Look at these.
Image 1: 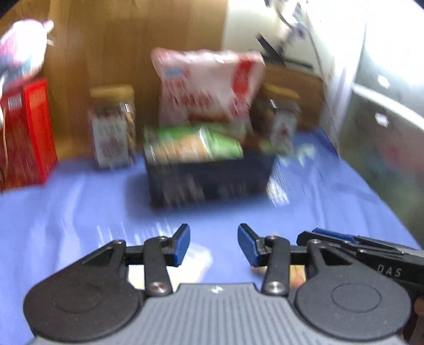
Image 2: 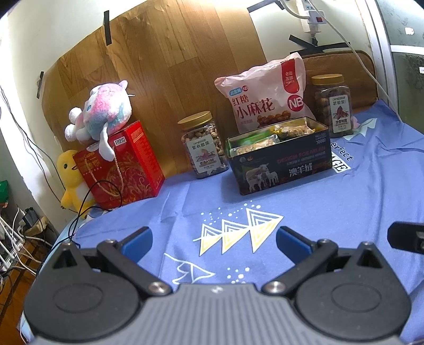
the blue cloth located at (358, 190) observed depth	26.5 cm.
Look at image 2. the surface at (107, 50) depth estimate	41.4 cm.
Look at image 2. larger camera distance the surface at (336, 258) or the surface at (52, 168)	The surface at (52, 168).
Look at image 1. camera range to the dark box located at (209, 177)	27.3 cm.
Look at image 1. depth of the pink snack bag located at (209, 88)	35.3 cm.
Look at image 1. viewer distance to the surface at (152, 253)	8.1 cm.
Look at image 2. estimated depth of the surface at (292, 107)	42.9 cm.
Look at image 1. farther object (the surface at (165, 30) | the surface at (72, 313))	The surface at (165, 30).
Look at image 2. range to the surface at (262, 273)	22.2 cm.
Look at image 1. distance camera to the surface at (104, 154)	32.2 cm.
